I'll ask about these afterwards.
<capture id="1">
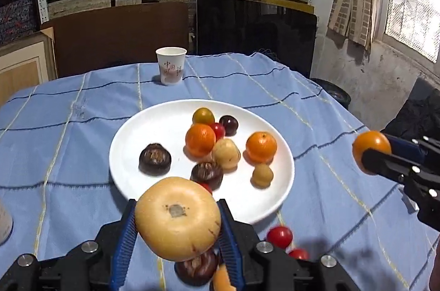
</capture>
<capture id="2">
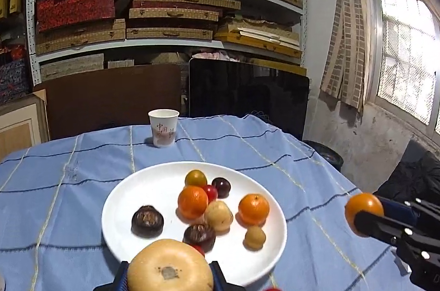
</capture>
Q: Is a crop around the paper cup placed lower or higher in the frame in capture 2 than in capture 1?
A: lower
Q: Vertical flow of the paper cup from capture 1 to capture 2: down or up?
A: down
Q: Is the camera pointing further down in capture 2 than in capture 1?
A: no
